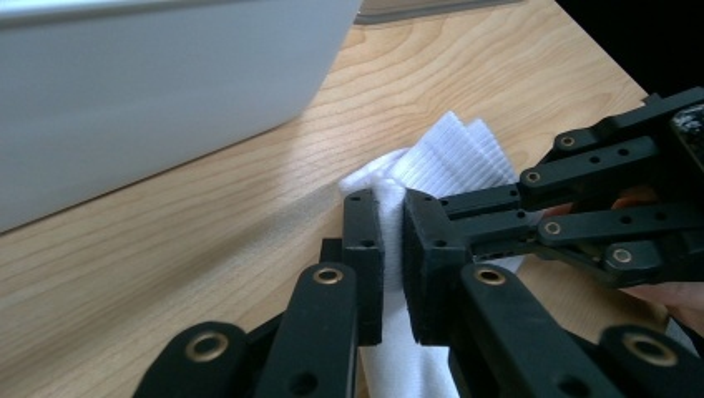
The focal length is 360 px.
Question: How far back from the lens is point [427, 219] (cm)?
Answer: ~9.2 cm.

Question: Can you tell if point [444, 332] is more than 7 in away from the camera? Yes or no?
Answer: No.

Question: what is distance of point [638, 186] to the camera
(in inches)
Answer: ~7.2 in.

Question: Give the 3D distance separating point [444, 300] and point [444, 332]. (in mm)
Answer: ~8 mm.

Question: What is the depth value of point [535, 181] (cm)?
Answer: ~18.2 cm.

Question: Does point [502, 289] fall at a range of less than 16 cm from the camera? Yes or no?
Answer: Yes.

